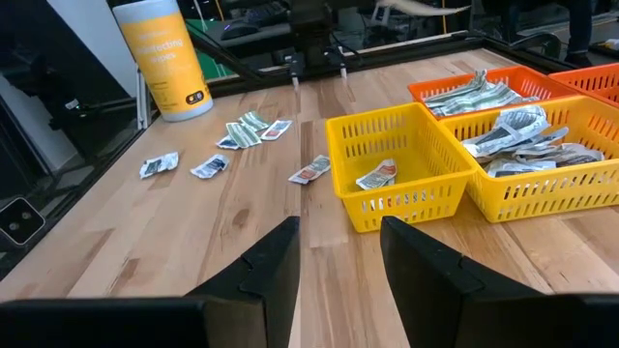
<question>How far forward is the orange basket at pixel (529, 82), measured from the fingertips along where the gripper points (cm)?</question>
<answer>That'd be 30.9 cm.</answer>
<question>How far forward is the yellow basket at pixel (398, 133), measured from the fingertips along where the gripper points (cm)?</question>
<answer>That'd be 27.6 cm.</answer>
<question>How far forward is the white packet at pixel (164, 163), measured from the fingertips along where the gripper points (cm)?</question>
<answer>That'd be 35.2 cm.</answer>
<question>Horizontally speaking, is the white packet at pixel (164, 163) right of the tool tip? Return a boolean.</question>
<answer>false</answer>
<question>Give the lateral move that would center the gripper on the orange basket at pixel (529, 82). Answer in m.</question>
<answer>Best guess: 0.257 m to the right.</answer>
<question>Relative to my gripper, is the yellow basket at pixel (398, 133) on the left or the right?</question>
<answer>I'd say right.</answer>
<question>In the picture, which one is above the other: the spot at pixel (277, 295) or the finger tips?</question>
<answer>The finger tips appear above the spot at pixel (277, 295) in the picture.</answer>
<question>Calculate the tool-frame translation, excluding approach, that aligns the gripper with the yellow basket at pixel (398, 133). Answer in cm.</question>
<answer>Go 9.1 cm to the right and 3.1 cm down.</answer>
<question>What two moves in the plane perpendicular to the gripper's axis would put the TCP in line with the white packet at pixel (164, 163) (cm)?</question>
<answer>The alignment correction needed for the white packet at pixel (164, 163) in the tool frame is 23.5 cm to the left and 9.4 cm down.</answer>
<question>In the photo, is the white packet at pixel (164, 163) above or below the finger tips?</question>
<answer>The white packet at pixel (164, 163) appears above the finger tips in the photo.</answer>
